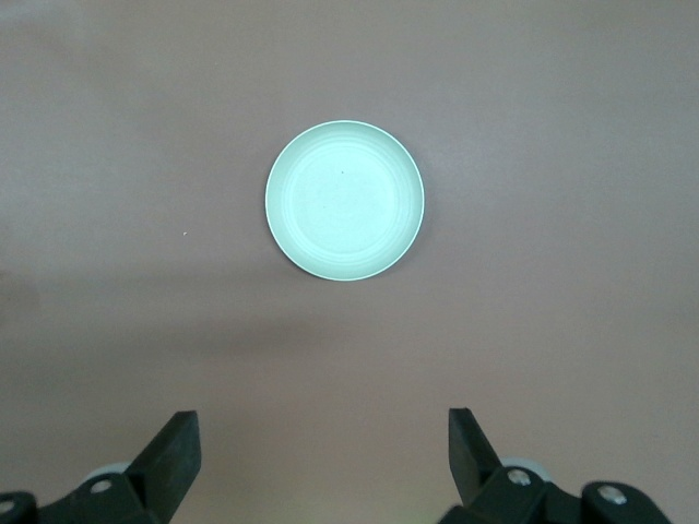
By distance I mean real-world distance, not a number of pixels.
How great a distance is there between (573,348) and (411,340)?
255 mm

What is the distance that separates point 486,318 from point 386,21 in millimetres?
455

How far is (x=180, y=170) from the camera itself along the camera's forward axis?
61.2cm

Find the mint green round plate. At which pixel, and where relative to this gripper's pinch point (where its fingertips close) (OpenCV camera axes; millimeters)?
(344, 200), offset (0, -152, 455)

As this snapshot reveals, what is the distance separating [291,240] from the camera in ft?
2.03

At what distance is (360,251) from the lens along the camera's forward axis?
625mm

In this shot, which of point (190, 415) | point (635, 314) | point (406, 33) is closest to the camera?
point (190, 415)

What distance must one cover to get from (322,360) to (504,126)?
44.0cm

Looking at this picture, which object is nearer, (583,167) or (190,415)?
(190,415)

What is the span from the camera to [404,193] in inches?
24.12

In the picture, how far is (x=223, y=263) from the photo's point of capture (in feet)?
2.07

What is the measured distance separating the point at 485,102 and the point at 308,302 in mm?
390

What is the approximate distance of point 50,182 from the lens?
2.010ft

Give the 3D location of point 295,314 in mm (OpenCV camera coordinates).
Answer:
(-86, 78, 643)

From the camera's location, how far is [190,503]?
0.68 meters

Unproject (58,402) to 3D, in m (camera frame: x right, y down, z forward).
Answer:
(-0.463, 0.218, 0.659)

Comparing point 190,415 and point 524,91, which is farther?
point 524,91

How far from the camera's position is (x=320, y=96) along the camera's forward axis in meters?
0.60
